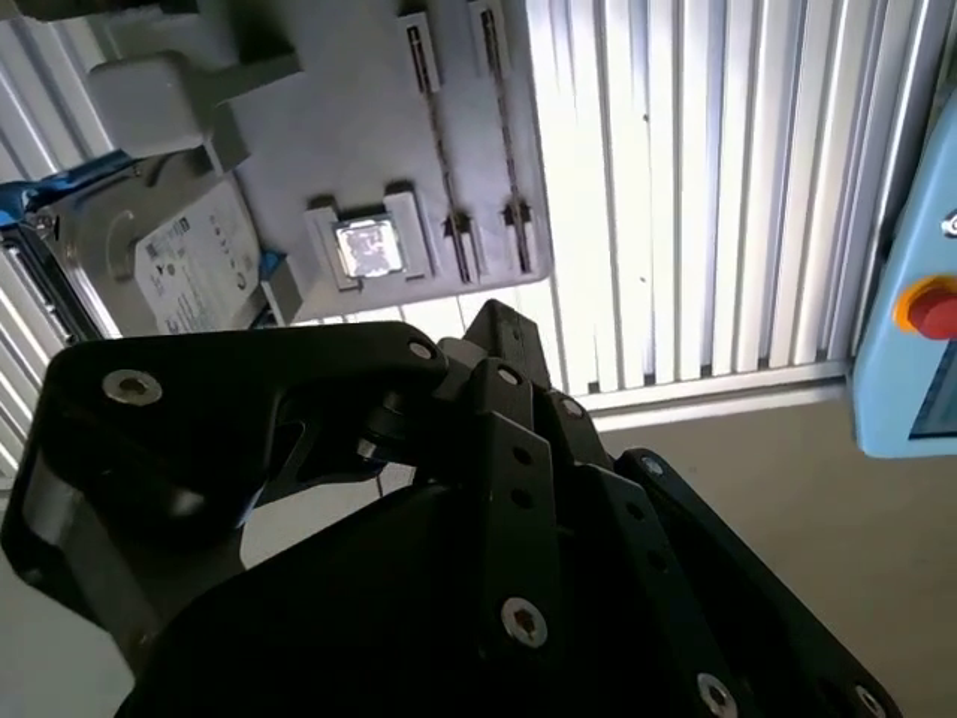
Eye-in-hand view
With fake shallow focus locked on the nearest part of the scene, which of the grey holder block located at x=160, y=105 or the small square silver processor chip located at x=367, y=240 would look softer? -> the small square silver processor chip
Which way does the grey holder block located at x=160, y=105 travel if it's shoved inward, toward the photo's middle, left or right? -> right
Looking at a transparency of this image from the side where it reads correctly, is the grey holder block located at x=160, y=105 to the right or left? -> left
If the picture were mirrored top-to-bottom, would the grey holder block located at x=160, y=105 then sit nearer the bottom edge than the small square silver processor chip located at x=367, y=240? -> yes
